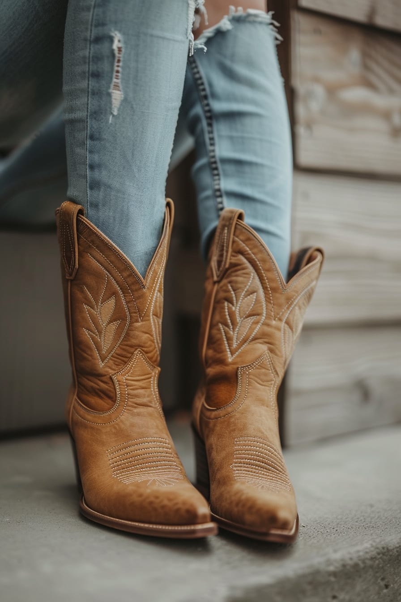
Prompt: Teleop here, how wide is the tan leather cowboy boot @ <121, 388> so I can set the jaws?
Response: 8.4 cm

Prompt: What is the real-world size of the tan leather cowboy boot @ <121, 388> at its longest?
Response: 31.0 cm

